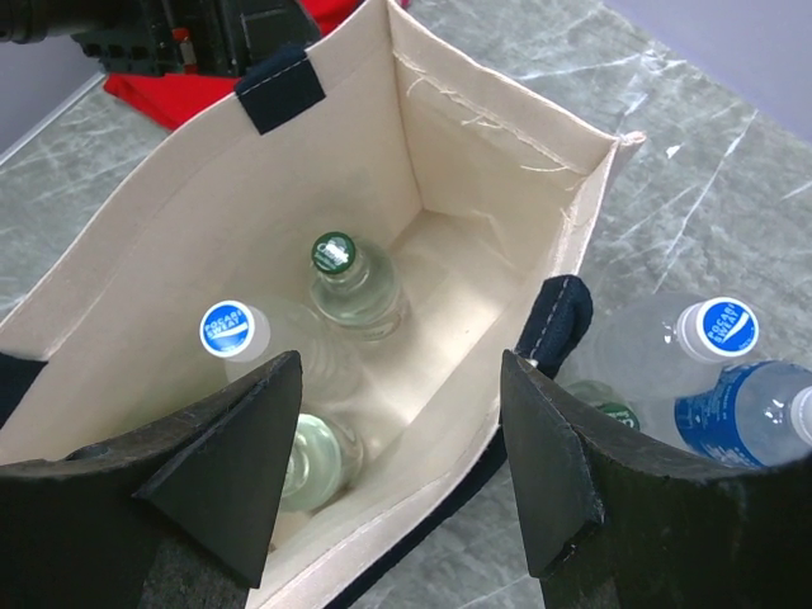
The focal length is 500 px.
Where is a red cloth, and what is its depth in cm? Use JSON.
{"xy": [173, 98], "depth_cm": 48.8}
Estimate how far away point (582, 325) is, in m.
0.193
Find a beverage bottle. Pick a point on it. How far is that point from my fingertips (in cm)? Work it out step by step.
Where the fingertips would meet: pixel (397, 363), depth ≈ 14.9 cm
Beverage bottle: pixel (357, 292), depth ≈ 33.1 cm
Ahead = object depth − fingertip depth = 33.1 − 14.9 = 18.2 cm
Right of the fingertips ≈ -3.3 cm
Down from the fingertips ≈ -2.4 cm
Distance = √(ahead² + right² + down²) = √(18.2² + (-3.3)² + (-2.4)²) = 18.7 cm
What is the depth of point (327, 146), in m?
0.285
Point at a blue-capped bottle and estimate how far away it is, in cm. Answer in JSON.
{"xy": [664, 348], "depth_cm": 27.3}
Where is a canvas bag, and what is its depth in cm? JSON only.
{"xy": [378, 136], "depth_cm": 31.2}
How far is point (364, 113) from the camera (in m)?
0.283
